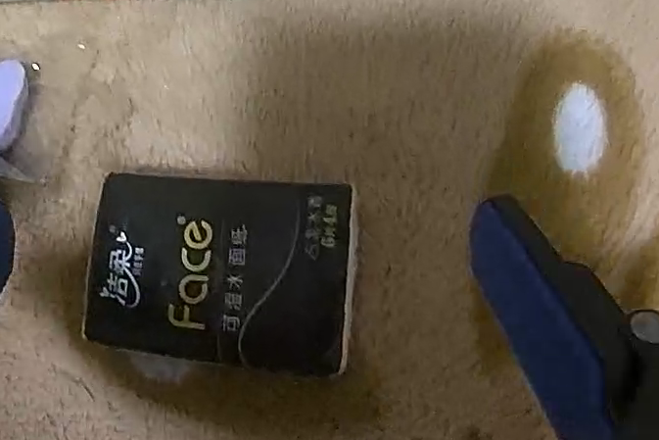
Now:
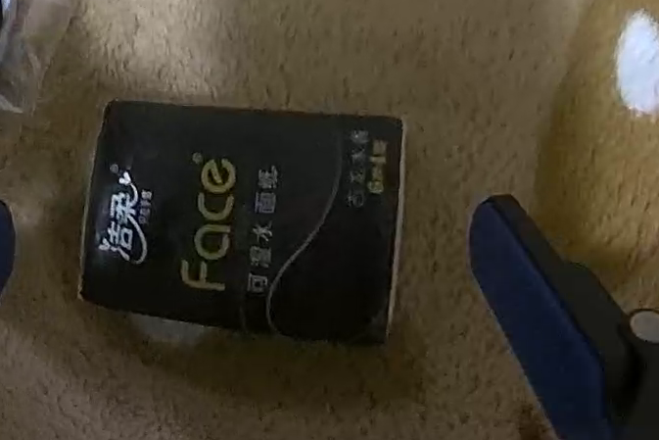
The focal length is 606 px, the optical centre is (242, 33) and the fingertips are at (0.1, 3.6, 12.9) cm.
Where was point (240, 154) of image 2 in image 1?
[216, 216]
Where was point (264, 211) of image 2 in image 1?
[236, 263]
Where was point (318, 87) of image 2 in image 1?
[285, 160]
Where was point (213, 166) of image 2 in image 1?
[194, 226]
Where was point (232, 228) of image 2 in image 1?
[210, 278]
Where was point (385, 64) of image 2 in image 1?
[342, 138]
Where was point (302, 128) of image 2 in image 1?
[267, 194]
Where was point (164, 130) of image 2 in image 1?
[154, 197]
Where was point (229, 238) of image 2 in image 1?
[207, 286]
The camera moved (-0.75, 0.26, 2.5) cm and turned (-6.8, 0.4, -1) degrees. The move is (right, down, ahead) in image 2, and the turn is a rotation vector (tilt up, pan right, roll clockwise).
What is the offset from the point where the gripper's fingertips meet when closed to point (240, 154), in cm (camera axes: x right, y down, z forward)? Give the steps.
Same point in image 1: (216, 216)
Lens distortion: small
Without the rotation = (216, 216) rotated by (6.8, -0.4, 1) degrees = (210, 139)
Parallax in x = 210 - 240 = -30 px
Pixels from centre = 210 - 242 = -32 px
Depth = (focal length * move right - pixels from centre * move ahead) / parallax = (606 * (-0.75) - (-32) * 2.5) / (-30) = (-454.5 - (-80)) / (-30) = -374.5 / (-30) = 12.5 cm
Right of the camera = (x - centre x) * depth / focal length = (240 - 242) * 12.5 / 606 = 0.0 cm
Down from the camera = (y - centre y) * depth / focal length = (154 - 33) * 12.5 / 606 = 2.5 cm
Offset = (right, down, depth) - fingertips = (0.0, 2.5, 12.5) - (0.1, 3.6, 12.9) = (-0.1, -1.1, -0.4) cm
Between the fingers? maybe
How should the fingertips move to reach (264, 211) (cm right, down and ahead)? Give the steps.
Same point in image 1: (236, 263)
Lens distortion: small
Without the rotation = (236, 263) rotated by (6.8, -0.4, 1) degrees = (229, 184)
Parallax in x = 229 - 264 = -35 px
Pixels from centre = 229 - 242 = -13 px
Depth = (focal length * move right - pixels from centre * move ahead) / parallax = (606 * (-0.75) - (-13) * 2.5) / (-35) = (-454.5 - (-32.5)) / (-35) = -422 / (-35) = 12.1 cm
Right of the camera: about 0.5 cm
Down from the camera: about 3.7 cm
Offset = (right, down, depth) - fingertips = (0.5, 3.7, 12.1) - (0.1, 3.6, 12.9) = (0.4, 0.1, -0.8) cm
Between the fingers? yes
